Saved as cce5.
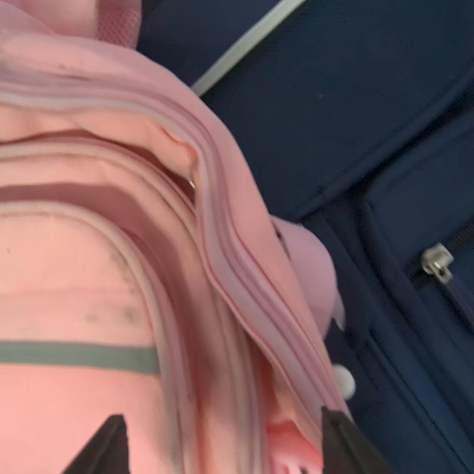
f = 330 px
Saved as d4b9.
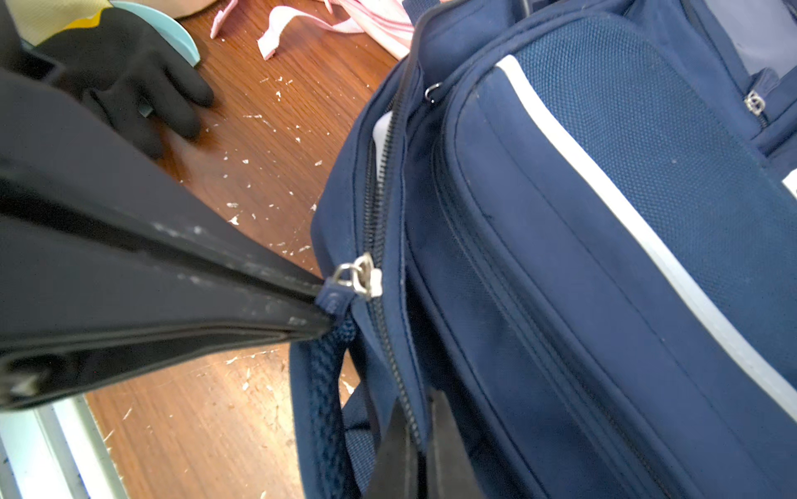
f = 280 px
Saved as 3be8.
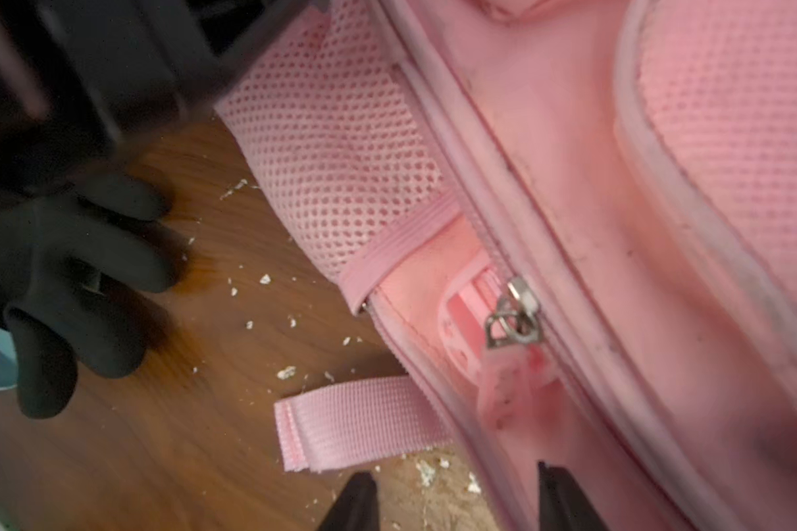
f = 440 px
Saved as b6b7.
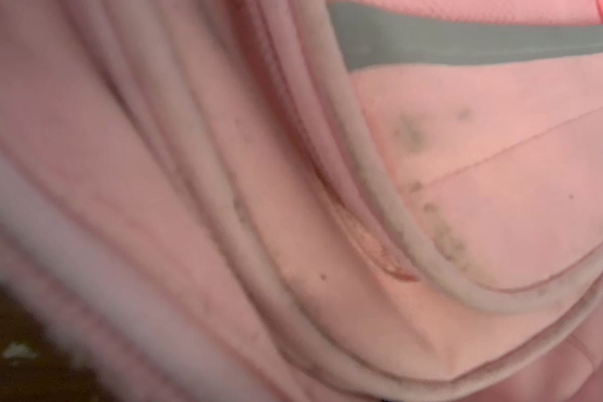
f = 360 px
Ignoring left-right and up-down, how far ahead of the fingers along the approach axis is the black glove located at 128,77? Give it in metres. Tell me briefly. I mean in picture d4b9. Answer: 0.207 m more.
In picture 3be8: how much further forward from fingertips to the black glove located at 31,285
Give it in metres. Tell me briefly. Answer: The black glove located at 31,285: 0.103 m.
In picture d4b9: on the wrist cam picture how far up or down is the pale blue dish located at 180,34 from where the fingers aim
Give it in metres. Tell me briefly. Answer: Nudge it 0.138 m up.
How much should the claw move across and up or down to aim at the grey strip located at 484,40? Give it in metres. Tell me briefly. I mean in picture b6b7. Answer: I'd say 0.029 m to the right and 0.075 m up.
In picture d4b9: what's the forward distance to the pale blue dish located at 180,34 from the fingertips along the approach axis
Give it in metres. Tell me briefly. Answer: Close to 0.266 m.
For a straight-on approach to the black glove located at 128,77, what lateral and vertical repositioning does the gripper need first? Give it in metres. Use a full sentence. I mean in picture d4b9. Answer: Move the gripper 0.230 m to the left and 0.101 m up.
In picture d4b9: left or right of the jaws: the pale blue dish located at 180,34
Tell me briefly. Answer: Easy: left.
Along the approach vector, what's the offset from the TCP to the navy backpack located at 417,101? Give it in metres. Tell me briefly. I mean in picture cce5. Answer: 0.120 m forward.
